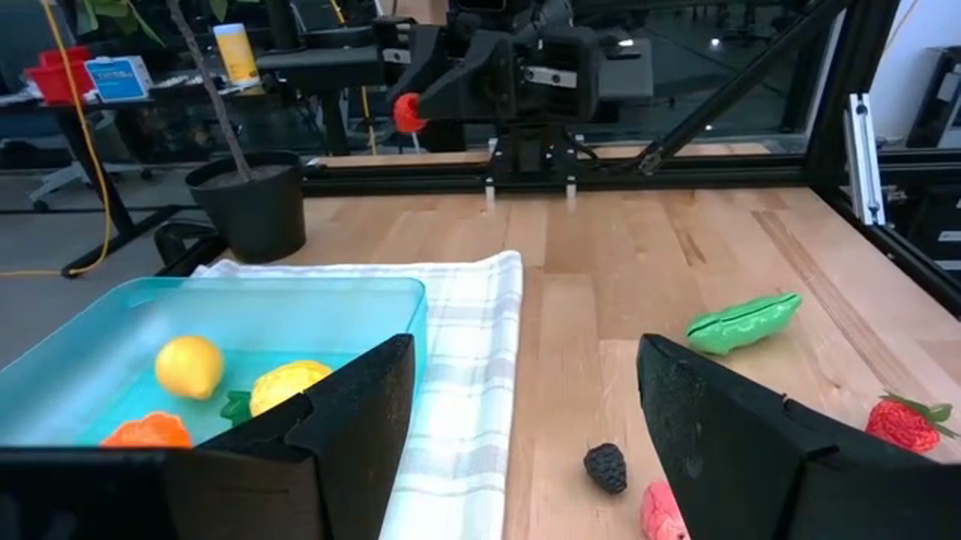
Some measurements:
(1) If the yellow lemon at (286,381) tows the teal tupperware behind it, which way is the pair heading in the image, left or right?
Solution: right
(2) If the teal tupperware slid straight away from the gripper, which way would it move across this image, left or right?
Solution: left
(3) In a per-half count of items, which half's total, right or left, does the yellow lemon add to?
Solution: left
